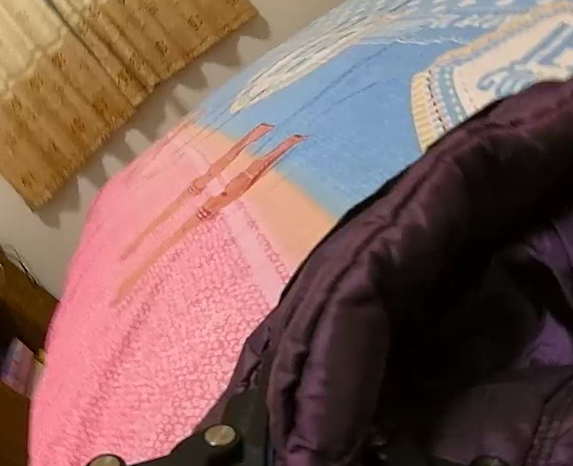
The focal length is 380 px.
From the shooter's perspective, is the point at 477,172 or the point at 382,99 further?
the point at 382,99

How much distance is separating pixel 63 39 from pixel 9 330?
149.3 cm

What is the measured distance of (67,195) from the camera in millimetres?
1780

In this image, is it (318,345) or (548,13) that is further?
(548,13)

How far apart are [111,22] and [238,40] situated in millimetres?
681

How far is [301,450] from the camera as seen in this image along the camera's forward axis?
0.073m

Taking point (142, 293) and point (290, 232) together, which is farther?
point (142, 293)

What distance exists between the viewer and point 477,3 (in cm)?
46.3

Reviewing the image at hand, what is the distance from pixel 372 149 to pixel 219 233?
157 millimetres

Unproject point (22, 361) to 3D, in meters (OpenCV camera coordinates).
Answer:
(-1.195, 0.537, 1.312)

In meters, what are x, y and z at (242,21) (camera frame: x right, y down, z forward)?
(-0.236, -1.118, 1.750)

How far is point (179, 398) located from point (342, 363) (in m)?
0.166

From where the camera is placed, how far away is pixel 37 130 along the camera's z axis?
61.47 inches

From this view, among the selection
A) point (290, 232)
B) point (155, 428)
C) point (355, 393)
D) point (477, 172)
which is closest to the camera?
point (355, 393)

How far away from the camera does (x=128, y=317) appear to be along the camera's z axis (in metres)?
0.336

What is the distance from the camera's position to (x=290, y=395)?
0.082m

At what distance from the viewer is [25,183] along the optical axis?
1624 mm

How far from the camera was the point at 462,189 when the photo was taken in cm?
10.5

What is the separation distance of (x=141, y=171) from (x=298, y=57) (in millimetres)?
428

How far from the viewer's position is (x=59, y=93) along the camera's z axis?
154.8cm

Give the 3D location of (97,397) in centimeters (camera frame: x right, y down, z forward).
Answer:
(-16.0, 13.3, 26.4)

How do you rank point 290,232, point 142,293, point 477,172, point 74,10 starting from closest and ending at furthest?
point 477,172 < point 290,232 < point 142,293 < point 74,10

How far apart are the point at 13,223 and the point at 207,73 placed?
133.8 cm
